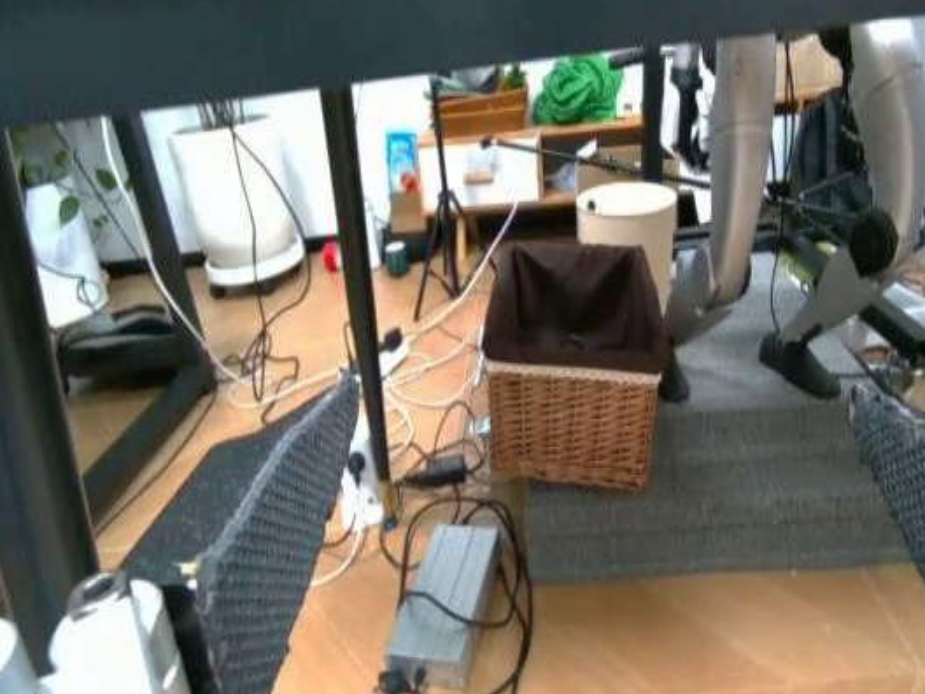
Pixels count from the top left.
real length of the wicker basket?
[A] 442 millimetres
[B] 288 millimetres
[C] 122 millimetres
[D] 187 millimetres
[B]
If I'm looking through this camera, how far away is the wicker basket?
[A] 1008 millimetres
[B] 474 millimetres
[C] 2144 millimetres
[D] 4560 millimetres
[A]
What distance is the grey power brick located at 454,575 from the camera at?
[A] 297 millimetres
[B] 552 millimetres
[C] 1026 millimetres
[C]
